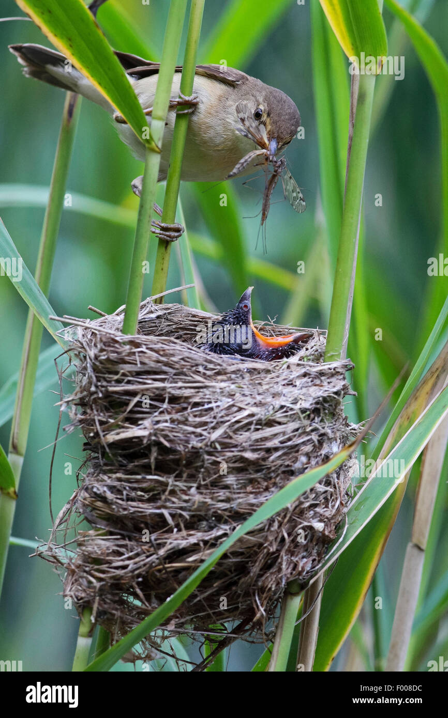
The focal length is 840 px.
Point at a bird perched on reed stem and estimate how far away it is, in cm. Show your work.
Position in the image: (204, 108)
Edge pixels: (11, 51), (287, 142)
Size in pixels = √((287 − 11)² + (142 − 51)²) = 291 px
Physical size ≈ 13.5 cm
Distance from the camera = focal length × physical size / size in pixels = 840 × 13.5 / 291 = 39.0 cm
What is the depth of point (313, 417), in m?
0.297
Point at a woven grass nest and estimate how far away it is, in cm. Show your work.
Position in the image: (194, 474)
Edge pixels: (151, 655), (211, 316)
Size in pixels = √((211 − 151)² + (655 − 316)²) = 344 px
Physical size ≈ 11.8 cm
Distance from the camera = focal length × physical size / size in pixels = 840 × 11.8 / 344 = 28.8 cm
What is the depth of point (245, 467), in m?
0.285
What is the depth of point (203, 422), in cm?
28.5
